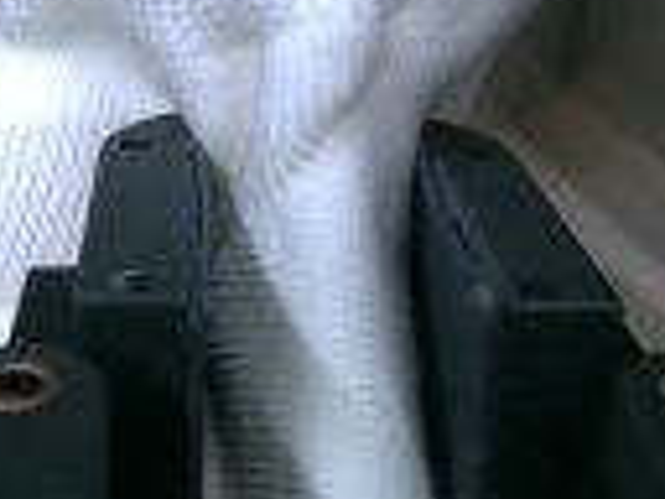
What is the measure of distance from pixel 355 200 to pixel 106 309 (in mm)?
27

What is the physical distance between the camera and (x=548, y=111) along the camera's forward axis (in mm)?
229

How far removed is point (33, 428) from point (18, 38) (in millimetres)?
57

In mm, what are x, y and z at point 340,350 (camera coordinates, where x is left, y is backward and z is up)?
(0, -87, -7)

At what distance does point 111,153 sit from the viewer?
0.092 meters

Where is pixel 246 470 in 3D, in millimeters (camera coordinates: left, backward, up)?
(7, -87, -16)

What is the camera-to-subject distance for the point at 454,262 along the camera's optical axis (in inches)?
3.28

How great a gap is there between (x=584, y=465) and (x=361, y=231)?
24 mm

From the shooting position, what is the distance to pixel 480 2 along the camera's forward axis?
9.9 cm

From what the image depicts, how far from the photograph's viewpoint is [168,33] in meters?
0.094

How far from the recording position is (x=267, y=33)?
0.301 ft

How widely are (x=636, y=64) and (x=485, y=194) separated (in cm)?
13.1

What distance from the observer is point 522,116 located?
0.749 ft

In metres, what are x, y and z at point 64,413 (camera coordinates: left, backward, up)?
(0.015, -0.064, -0.009)

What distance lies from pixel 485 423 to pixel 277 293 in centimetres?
2.0

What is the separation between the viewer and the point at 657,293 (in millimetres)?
211

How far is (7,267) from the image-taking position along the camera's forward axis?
0.110 metres
